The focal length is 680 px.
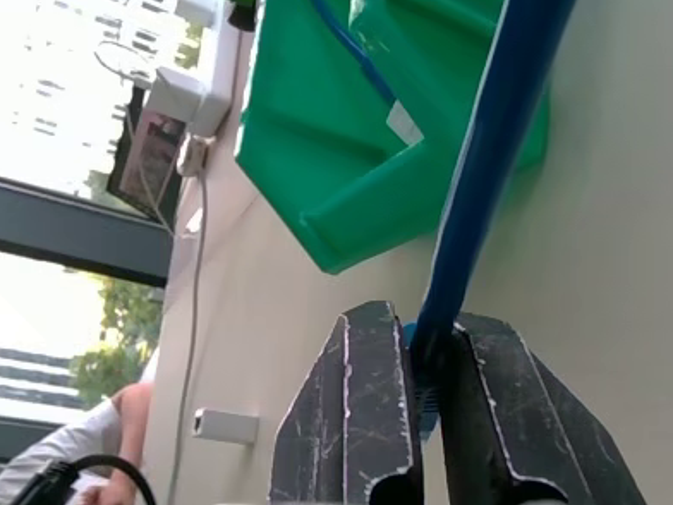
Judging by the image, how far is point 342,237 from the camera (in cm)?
27.0

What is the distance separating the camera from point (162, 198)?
1.050 metres

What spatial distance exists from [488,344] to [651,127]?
0.435ft

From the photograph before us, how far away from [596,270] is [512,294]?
38 mm

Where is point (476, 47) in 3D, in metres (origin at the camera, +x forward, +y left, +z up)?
(0.211, -0.043, 0.062)

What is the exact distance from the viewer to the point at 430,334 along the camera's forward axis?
0.088 m

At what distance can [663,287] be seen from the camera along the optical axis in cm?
16.9

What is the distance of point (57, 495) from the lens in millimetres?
279

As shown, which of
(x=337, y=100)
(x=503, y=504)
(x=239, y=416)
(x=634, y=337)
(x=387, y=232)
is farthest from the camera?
(x=239, y=416)

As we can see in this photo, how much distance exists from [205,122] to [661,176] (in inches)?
22.50

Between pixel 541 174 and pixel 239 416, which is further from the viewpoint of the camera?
pixel 239 416

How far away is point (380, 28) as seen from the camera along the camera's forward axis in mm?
191

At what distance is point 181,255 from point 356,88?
1.948ft

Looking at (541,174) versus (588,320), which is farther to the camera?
(541,174)

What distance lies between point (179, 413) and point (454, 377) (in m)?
0.676

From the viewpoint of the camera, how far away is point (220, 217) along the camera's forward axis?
0.708 m

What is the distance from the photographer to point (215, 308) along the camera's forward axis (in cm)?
65.7

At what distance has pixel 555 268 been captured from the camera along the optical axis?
0.683 ft

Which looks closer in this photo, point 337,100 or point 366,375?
point 366,375

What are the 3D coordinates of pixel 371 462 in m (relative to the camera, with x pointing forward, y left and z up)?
(0.063, -0.003, -0.020)

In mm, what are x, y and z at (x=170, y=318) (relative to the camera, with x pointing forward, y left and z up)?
(848, 206, -83)

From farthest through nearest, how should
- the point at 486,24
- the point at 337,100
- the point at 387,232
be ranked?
1. the point at 337,100
2. the point at 387,232
3. the point at 486,24

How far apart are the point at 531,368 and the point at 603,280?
122mm
